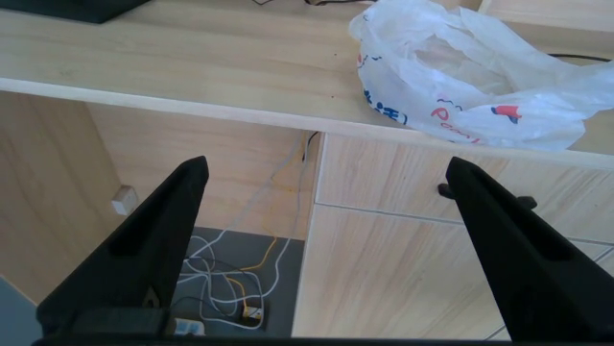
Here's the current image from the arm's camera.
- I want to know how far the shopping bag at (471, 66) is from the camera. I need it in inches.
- Estimated at 19.3 inches.
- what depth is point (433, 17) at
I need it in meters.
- Around 0.508 meters.
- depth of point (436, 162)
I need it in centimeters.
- Approximately 40.4 centimeters.
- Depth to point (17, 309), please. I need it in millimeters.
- Approximately 1119 millimeters.
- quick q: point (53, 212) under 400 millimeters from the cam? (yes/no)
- no
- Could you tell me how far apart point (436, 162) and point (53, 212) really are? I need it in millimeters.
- It comes to 1089 millimeters.
